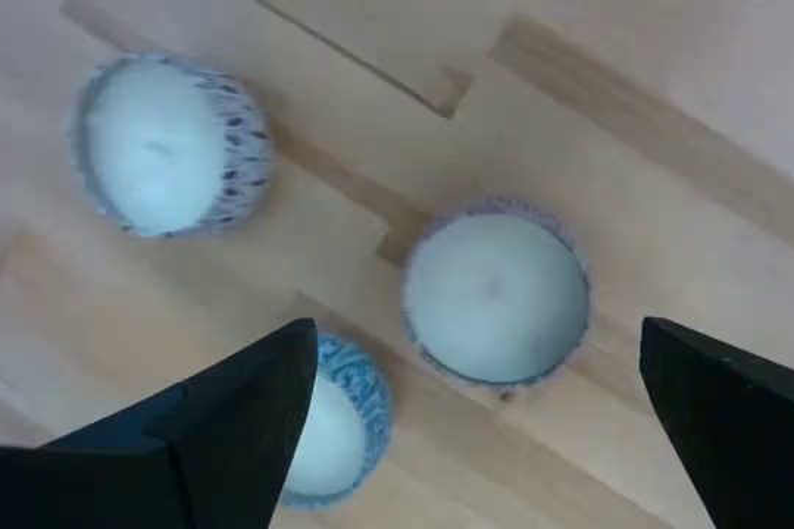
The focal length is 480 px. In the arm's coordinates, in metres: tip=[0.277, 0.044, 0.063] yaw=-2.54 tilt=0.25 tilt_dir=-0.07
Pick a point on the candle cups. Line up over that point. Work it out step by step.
Candle cups: pixel (494, 291)
Where the gripper would land: (504, 294)
Offset right in the image: about -0.003 m
Offset up in the image: about 0.001 m
Image right, in the arm's axes = (cos(yaw), sin(yaw)) = (cos(-2.54), sin(-2.54)) = (-0.824, -0.566)
Image up, in the arm's axes = (-sin(yaw), cos(yaw)) = (0.566, -0.824)
Move = offset right * image right + offset up * image up = -0.003 * (-0.824, -0.566) + 0.001 * (0.566, -0.824) = (0.003, 0.001) m
New position = tip + move = (0.277, 0.044) + (0.003, 0.001) = (0.280, 0.045) m
Distance to move = sqrt(0.003^2 + 0.001^2) = 0.003 m
Already lined up (within 0.02 m)? 0.003 < 0.02, so yes
